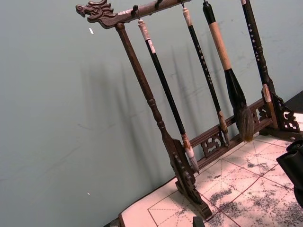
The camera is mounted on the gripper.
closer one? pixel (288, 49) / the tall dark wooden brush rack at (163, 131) tall dark wooden brush rack at (163, 131)
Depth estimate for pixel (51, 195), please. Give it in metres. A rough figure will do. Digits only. 0.33
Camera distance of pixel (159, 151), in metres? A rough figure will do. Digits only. 0.40
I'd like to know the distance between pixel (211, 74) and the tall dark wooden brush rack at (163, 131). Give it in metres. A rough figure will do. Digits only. 0.23
